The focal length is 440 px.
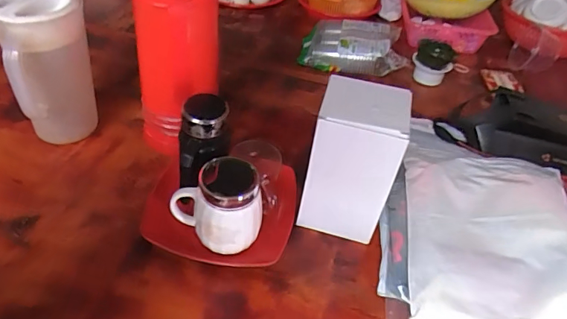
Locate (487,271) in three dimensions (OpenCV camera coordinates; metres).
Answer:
(0.250, 0.138, 0.575)

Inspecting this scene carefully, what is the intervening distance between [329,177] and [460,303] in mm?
212

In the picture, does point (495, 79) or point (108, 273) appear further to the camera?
point (495, 79)

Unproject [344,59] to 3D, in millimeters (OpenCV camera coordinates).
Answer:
(136, -227, 1007)

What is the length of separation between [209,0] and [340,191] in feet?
1.027

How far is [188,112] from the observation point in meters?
0.555

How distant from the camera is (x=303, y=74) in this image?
971 millimetres

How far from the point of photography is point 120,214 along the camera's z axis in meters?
0.609

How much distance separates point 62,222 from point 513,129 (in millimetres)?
747

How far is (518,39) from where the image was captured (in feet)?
3.711

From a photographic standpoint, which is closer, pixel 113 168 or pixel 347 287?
pixel 347 287

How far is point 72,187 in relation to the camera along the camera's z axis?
0.648 metres

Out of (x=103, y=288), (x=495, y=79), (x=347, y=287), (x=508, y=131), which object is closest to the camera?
(x=103, y=288)

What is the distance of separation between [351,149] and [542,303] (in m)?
0.277

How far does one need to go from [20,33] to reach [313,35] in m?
0.697

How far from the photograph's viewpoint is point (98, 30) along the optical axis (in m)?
1.099

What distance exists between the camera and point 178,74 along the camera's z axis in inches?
24.24

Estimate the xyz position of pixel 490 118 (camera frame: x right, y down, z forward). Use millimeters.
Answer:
(352, -72, 787)

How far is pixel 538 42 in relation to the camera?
1103 millimetres

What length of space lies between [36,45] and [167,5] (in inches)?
7.78

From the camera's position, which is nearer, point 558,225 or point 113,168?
point 558,225

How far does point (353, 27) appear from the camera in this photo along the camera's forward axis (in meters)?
1.056

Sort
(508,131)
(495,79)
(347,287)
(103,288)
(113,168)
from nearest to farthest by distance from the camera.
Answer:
(103,288) < (347,287) < (113,168) < (508,131) < (495,79)
